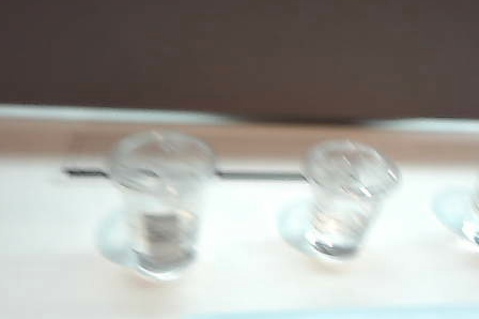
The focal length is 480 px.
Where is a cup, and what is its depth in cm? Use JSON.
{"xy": [161, 169], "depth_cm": 43.3}
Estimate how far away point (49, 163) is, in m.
0.62
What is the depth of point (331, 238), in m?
0.51
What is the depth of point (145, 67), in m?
0.66
